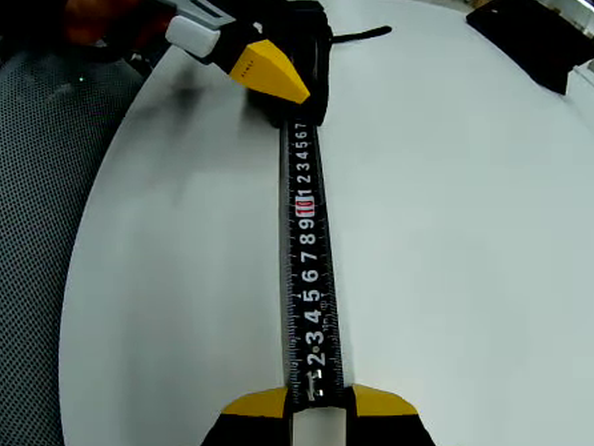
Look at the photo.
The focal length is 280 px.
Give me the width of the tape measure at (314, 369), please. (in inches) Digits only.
0.9
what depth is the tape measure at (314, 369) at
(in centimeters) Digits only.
10.9
